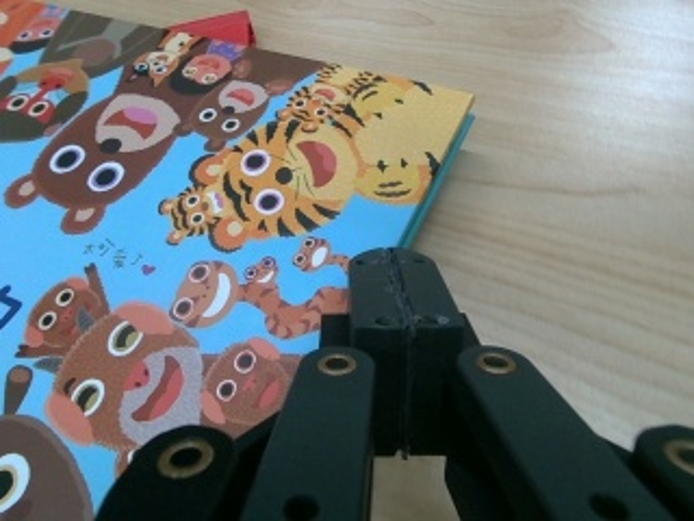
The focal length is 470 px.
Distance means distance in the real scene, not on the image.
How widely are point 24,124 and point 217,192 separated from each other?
0.081 m

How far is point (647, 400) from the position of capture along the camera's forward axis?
0.108m

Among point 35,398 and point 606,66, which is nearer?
point 35,398

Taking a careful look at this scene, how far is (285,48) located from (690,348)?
17.5 cm

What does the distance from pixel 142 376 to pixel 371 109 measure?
0.320 ft

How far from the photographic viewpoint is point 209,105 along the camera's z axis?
15.7 cm

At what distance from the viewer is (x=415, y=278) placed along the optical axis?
0.088 m

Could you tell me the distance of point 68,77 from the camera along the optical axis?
0.171 m

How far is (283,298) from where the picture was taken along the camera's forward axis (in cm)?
10.1

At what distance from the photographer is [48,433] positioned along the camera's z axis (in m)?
0.091

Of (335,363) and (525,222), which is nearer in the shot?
(335,363)

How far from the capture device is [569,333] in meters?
0.119

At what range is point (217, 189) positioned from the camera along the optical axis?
0.457 ft

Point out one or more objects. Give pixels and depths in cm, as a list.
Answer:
- animal picture book (107,218): 12.6 cm

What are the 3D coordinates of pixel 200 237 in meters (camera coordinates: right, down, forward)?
(-0.036, -0.006, 0.117)

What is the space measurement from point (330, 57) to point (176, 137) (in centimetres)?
7.3

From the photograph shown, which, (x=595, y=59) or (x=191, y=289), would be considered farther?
(x=595, y=59)

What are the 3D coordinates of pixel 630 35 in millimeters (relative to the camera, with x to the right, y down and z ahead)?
(102, -81, 169)
